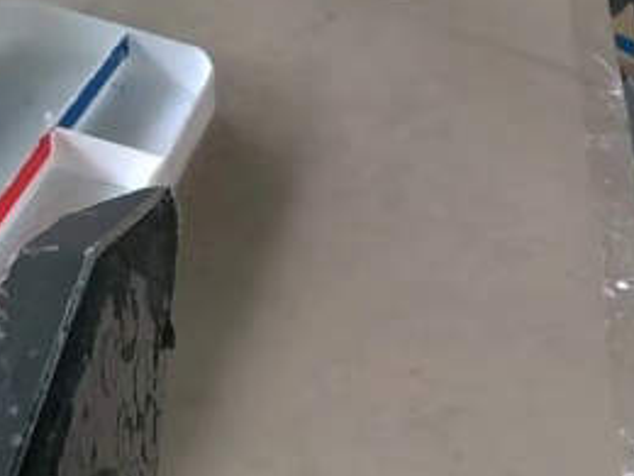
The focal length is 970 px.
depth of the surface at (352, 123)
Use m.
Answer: 0.345 metres
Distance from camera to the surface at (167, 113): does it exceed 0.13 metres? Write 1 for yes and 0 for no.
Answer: 1
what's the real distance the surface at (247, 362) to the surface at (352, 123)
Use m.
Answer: 0.116 metres
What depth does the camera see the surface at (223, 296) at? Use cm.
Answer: 27.5 centimetres
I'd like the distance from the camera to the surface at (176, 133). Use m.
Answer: 0.296 metres
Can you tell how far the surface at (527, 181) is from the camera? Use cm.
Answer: 34.5 centimetres
